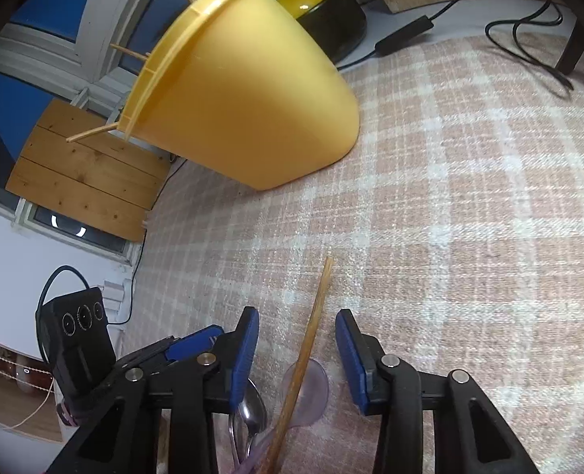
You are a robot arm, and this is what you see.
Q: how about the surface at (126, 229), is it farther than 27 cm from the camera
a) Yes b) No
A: a)
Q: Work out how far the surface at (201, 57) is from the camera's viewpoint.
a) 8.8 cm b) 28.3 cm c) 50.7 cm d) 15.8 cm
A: a)
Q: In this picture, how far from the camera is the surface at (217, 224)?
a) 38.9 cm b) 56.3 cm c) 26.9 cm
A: c)
